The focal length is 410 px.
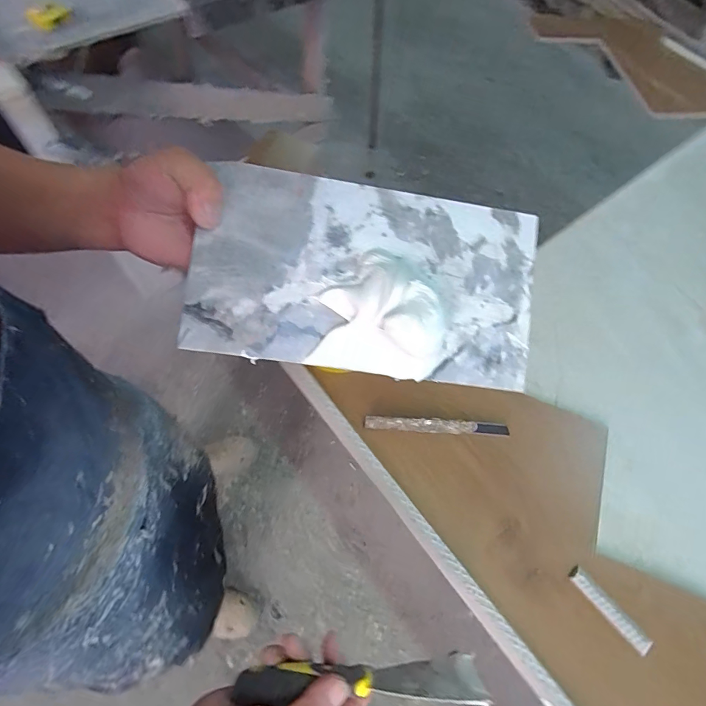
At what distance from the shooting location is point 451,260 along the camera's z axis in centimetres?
34.0

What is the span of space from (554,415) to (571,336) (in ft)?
0.482

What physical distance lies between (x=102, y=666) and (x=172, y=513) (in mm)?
206

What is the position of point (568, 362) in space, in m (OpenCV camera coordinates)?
(0.317, 0.014, 0.605)

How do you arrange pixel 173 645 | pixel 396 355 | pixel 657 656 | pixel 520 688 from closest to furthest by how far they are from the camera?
pixel 396 355, pixel 657 656, pixel 173 645, pixel 520 688

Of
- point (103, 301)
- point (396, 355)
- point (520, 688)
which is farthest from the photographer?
point (103, 301)

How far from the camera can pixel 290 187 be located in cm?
32.6

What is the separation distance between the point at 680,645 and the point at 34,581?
619mm

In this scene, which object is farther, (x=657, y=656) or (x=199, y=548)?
(x=199, y=548)

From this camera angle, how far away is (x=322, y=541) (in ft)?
4.237

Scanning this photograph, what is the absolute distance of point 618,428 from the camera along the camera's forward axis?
56.1 cm

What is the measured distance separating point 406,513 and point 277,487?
0.955m

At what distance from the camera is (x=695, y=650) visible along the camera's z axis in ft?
1.447

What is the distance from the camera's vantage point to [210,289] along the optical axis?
1.030 ft

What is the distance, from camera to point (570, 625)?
445mm

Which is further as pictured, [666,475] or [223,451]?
[223,451]

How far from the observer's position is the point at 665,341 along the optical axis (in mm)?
608

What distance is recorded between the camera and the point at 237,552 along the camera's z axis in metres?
1.254

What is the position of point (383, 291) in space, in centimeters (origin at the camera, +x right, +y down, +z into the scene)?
(2.3, -4.7, 31.2)

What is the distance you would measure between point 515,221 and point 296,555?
1220mm

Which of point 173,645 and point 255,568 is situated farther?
point 255,568

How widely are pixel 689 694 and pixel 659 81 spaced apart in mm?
1186

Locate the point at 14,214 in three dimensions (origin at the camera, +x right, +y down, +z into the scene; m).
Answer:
(-0.303, -0.124, 0.368)
